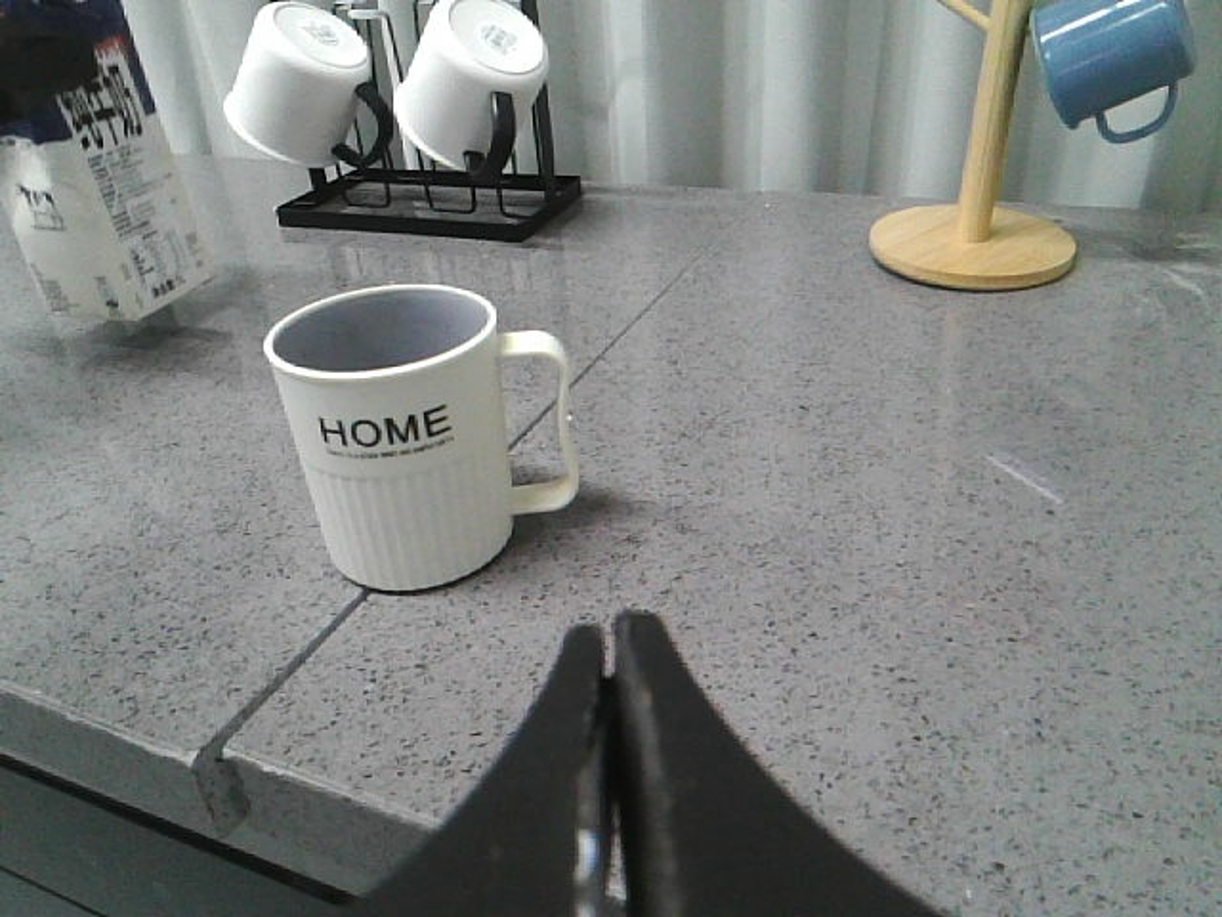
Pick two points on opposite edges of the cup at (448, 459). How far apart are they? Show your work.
Real size ≈ 11.5 cm
Endpoints: (393, 285), (482, 565)
Size in pixels = √((482 − 393)² + (565 − 285)²) = 294 px
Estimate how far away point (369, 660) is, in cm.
33.1
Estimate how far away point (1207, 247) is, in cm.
61.6
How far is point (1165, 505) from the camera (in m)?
0.382
